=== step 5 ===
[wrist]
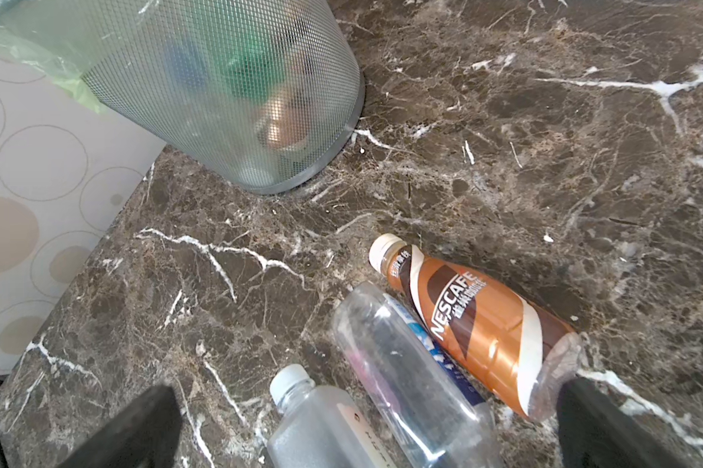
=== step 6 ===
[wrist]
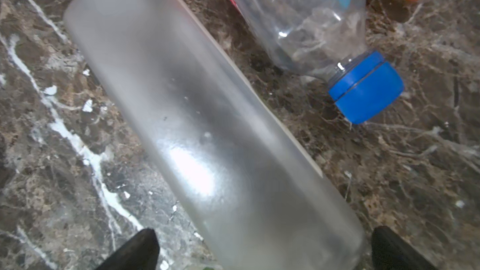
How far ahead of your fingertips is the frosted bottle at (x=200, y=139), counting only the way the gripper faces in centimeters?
2.1
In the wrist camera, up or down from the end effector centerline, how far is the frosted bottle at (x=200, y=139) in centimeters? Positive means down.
-3.3
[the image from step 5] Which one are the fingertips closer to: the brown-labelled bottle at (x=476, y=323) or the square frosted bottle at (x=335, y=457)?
brown-labelled bottle
